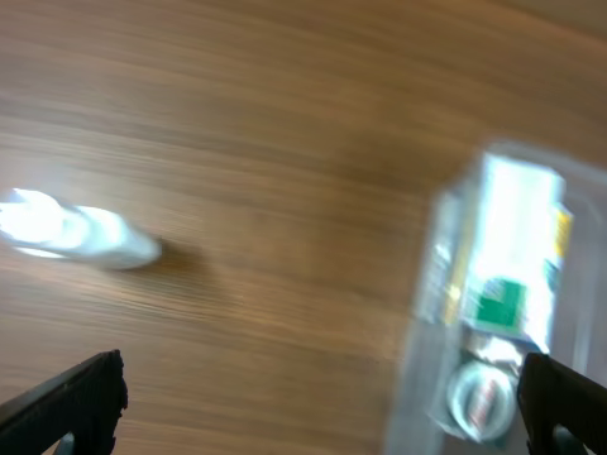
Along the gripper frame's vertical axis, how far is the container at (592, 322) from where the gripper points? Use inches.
7.2 inches down
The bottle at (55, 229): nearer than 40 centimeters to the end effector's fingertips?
yes
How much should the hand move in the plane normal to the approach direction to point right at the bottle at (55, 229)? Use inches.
5.6 inches left and 0.9 inches down
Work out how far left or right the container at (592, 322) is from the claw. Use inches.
10.2 inches right
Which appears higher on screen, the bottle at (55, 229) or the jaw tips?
the bottle at (55, 229)
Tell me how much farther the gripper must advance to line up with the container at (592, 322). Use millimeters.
around 242 millimeters
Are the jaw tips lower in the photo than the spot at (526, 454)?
no
